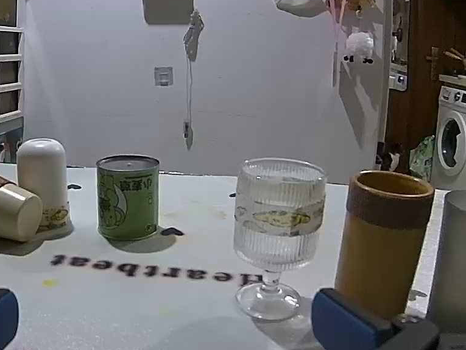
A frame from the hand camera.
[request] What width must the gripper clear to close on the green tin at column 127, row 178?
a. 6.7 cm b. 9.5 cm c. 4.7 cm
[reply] a
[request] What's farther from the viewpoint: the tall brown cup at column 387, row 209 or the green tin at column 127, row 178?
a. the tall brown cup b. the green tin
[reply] b
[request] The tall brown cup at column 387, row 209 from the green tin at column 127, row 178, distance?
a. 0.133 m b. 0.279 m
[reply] b
